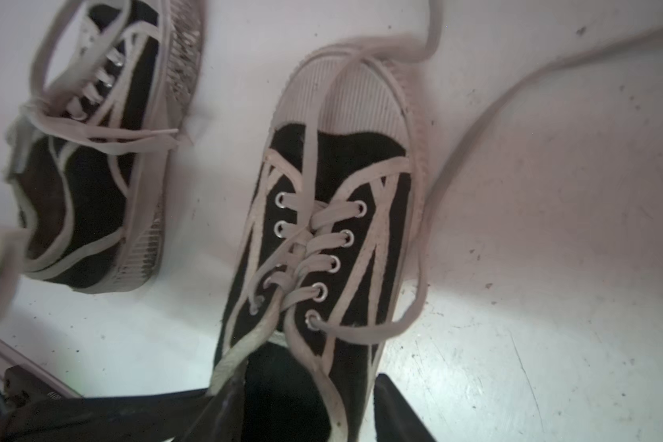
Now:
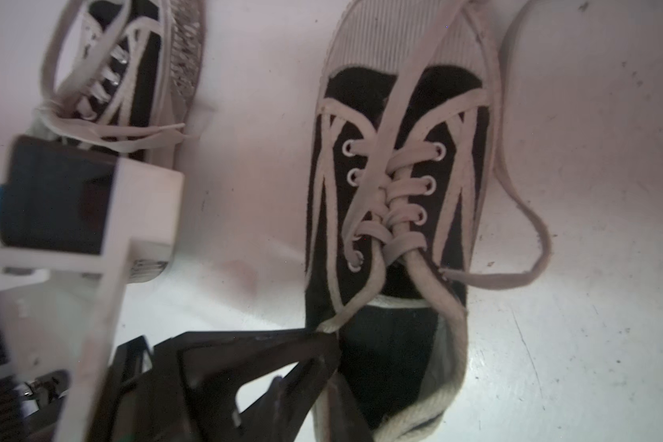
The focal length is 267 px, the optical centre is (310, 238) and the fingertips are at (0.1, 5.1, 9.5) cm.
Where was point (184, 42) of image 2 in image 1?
[183, 49]
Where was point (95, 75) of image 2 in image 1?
[89, 76]
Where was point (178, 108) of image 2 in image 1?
[174, 114]
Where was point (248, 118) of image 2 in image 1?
[244, 127]
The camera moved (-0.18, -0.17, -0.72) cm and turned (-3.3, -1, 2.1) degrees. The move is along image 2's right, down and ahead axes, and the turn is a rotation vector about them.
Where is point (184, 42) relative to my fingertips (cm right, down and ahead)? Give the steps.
Same point in image 1: (183, 49)
Lens distortion: small
Corrected for the turn = (183, 49) rotated by (3.3, 1, -2.1) degrees = (176, 32)
Parallax in y = 32 - 42 = -10 px
Pixels from centre = 32 - 238 = -206 px
Depth = (focal length × move down - pixels from centre × move ahead) / parallax = (267 × (-0.17) - (-206) × (-0.72)) / (-10) = (-45.39 - 148.32) / (-10) = -193.71 / (-10) = 19.4 cm
Right of the camera ≈ -9.1 cm
Down from the camera ≈ -13.3 cm
Offset = (right, down, depth) - fingertips = (-9.1, -13.3, 19.4) - (0.1, 5.1, 9.5) = (-9.2, -18.4, 9.9) cm
Between the fingers? no
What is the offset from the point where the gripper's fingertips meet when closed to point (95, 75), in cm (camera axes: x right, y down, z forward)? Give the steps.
Same point in image 1: (89, 76)
Lens distortion: small
Corrected for the turn = (89, 76) rotated by (3.3, 1, -2.1) degrees = (83, 65)
Parallax in x = 83 - 95 = -12 px
Pixels from centre = 83 - 310 = -227 px
Depth = (focal length × move right - pixels from centre × move ahead) / parallax = (267 × (-0.18) - (-227) × (-0.72)) / (-12) = (-48.06 - 163.44) / (-12) = -211.5 / (-12) = 17.6 cm
Right of the camera ≈ -14.2 cm
Down from the camera ≈ -10.0 cm
Offset = (right, down, depth) - fingertips = (-14.2, -10.0, 17.6) - (0.1, 5.1, 9.5) = (-14.3, -15.1, 8.1) cm
Between the fingers? no
